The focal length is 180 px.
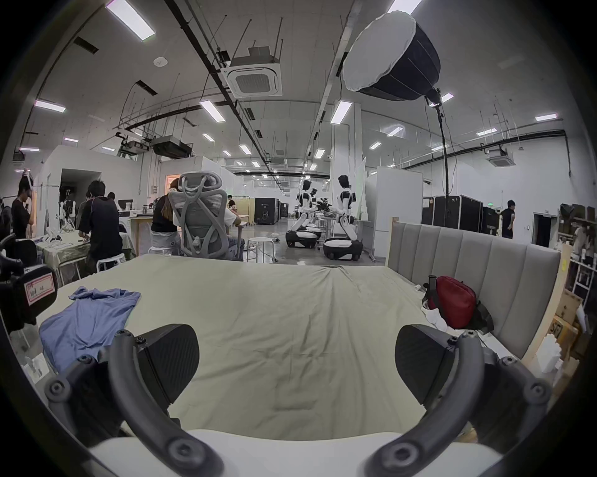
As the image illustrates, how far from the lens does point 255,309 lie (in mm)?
634

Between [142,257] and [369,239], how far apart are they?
3.520 metres

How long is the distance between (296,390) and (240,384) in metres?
0.126

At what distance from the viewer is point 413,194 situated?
9.298 feet

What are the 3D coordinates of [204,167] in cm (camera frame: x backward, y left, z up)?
(-596.0, 367.2, 277.9)

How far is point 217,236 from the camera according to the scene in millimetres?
1393

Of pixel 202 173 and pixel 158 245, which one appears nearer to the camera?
pixel 202 173

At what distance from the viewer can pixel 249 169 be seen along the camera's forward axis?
7477mm

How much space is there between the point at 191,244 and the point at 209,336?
1073 millimetres

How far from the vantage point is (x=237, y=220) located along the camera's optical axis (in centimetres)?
154.8

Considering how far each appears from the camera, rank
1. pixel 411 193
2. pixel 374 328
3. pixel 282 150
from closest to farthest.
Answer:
pixel 374 328
pixel 411 193
pixel 282 150

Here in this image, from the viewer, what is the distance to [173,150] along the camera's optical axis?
200.63 inches

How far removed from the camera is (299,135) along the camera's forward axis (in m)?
6.747

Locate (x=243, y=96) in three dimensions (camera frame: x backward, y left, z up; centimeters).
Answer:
(-274.1, 113.2, 292.4)

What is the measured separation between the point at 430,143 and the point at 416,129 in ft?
2.990

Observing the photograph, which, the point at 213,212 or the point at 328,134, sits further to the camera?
the point at 328,134

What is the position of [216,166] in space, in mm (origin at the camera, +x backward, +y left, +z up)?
(-6488, 3428, 2996)

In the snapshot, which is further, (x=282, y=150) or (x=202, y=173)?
(x=282, y=150)

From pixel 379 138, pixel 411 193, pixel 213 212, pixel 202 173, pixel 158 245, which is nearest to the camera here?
pixel 202 173

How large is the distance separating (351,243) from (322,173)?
5213mm

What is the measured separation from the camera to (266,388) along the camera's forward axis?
295 mm

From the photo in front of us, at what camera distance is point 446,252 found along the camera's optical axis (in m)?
0.644

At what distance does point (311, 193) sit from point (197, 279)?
3.563 metres
